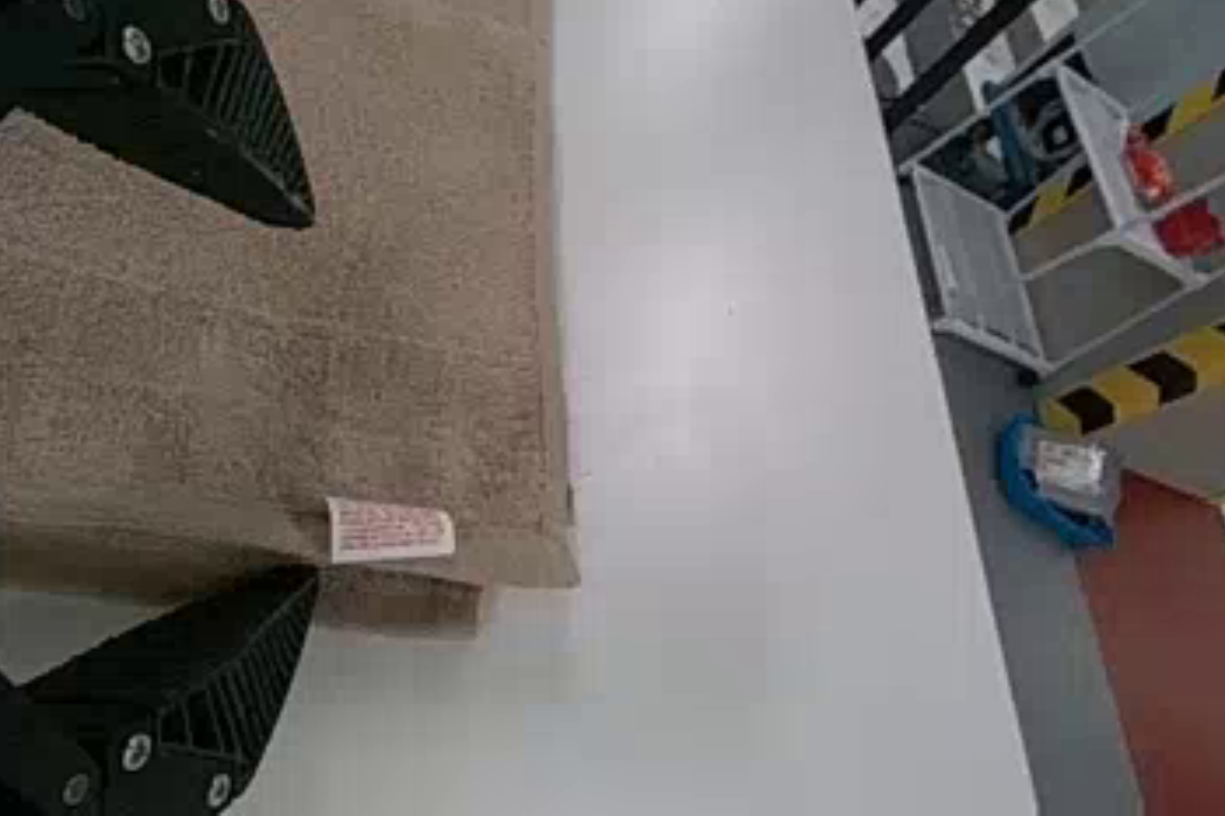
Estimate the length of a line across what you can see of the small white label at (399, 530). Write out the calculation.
Actual size ≈ 2.8 cm
Edge pixels: (334, 530), (453, 530)
Apparent size = 453 - 334 = 119 px
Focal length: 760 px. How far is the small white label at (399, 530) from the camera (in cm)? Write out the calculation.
Depth = focal length · actual size / apparent size = 760 · 2.8 / 119 = 17.9 cm
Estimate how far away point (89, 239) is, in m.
0.184
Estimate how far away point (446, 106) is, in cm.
26.3
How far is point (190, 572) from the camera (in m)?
0.168
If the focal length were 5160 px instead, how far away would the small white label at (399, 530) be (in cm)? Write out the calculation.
Depth = focal length · actual size / apparent size = 5160 · 2.8 / 119 = 121.4 cm
